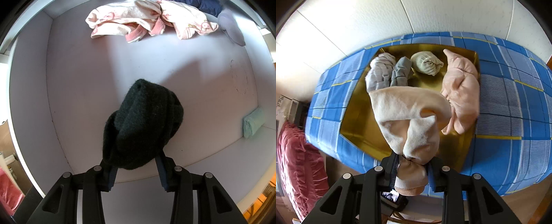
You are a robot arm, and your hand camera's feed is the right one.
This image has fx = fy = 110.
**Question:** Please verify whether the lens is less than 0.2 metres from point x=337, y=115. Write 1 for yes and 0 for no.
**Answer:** 0

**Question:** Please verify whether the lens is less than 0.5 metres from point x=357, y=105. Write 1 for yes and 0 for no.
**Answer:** 1

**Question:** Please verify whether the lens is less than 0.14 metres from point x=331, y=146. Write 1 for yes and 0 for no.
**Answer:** 0

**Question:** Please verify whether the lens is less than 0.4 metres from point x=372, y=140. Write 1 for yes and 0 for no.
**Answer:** 1

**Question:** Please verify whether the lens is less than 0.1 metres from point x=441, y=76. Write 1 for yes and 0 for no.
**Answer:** 0

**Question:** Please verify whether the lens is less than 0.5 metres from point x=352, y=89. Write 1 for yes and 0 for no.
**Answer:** 1

